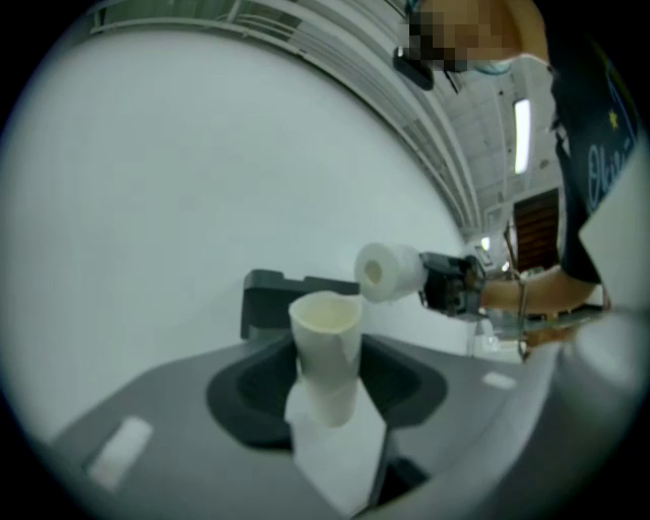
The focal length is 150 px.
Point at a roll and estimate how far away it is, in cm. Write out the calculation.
Location: (389, 271)
Opposite edges: (391, 245), (391, 301)
Apparent size = 301 - 245 = 56 px
Real size ~ 8.5 cm
Depth = focal length * real size / apparent size = 150 * 8.5 / 56 = 22.8 cm
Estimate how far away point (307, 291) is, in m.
0.177
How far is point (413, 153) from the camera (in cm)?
146.7
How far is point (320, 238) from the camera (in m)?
0.332
